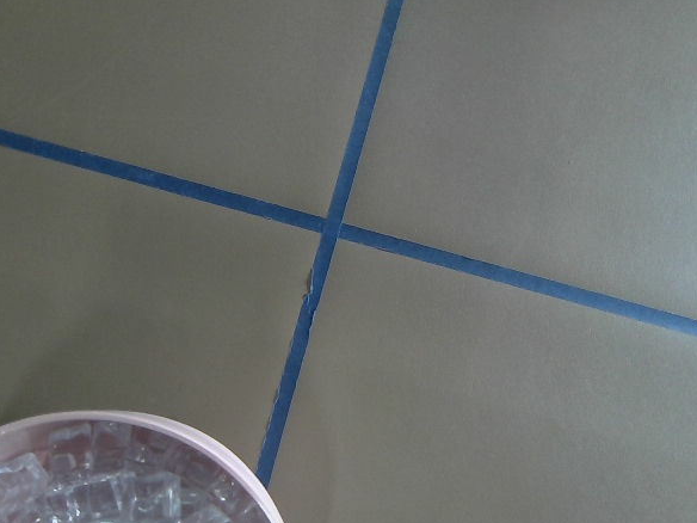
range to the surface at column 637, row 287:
36cm
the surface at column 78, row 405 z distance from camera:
34cm
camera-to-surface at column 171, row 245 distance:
35cm
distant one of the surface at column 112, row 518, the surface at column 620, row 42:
the surface at column 620, row 42
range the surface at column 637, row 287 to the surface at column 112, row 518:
34cm
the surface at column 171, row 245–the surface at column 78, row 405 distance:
11cm
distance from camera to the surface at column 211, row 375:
35cm
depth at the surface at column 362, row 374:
35cm
